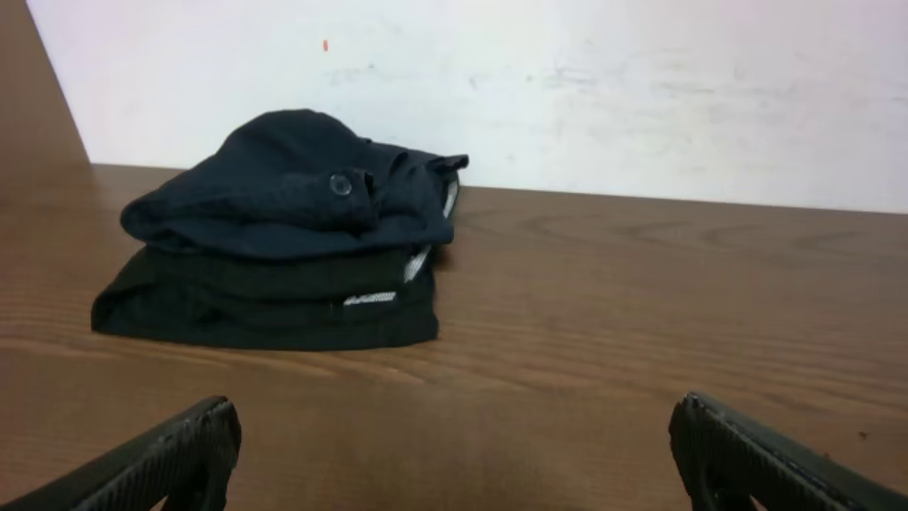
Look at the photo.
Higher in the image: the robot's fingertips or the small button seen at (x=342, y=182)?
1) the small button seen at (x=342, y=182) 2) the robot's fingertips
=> 1
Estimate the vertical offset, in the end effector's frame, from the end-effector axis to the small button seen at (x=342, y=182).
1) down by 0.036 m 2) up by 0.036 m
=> 1
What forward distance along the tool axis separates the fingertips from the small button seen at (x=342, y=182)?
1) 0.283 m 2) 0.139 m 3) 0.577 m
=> 1
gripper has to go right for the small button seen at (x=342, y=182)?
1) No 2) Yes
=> 1
